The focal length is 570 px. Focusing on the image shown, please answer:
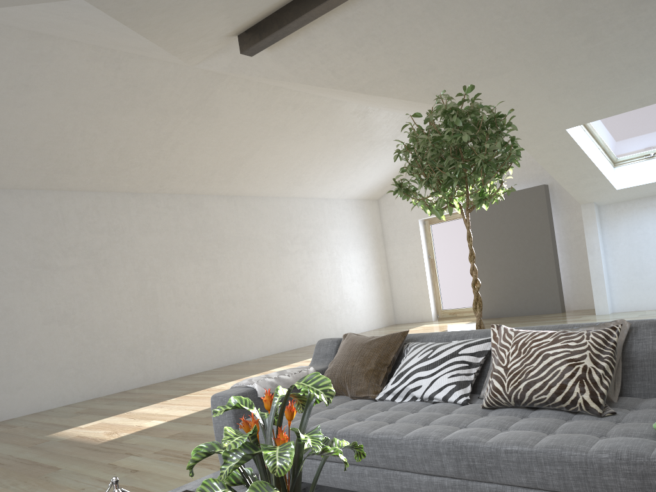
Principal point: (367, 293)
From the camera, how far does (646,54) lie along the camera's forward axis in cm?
549

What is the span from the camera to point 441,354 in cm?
271

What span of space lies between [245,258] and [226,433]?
8644 millimetres

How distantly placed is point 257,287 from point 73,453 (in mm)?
5466

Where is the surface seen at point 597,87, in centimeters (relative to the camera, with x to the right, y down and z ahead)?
(244, -219, 604)

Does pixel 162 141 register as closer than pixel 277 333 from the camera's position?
Yes

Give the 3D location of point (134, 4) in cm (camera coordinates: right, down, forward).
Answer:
(-146, -181, 357)

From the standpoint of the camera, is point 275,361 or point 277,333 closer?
point 275,361

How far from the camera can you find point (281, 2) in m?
5.10

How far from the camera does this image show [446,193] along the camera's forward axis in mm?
3172

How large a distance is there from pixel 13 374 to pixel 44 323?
70 centimetres

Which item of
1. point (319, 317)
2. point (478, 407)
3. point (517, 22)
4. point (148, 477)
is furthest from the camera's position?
point (319, 317)

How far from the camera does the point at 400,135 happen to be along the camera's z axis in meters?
10.1

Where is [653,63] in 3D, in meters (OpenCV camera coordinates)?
(2.82, -2.26, 5.61)

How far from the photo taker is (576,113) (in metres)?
6.52

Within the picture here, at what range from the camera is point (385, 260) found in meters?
12.5

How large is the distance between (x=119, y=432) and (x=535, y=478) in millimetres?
4258

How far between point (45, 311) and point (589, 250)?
768 cm

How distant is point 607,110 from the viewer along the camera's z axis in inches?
252

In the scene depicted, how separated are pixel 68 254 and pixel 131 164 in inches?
56.8

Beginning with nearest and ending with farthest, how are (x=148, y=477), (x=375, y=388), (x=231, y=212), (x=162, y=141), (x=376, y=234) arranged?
(x=375, y=388) → (x=148, y=477) → (x=162, y=141) → (x=231, y=212) → (x=376, y=234)

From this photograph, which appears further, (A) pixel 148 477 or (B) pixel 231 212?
(B) pixel 231 212

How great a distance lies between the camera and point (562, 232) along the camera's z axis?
999cm
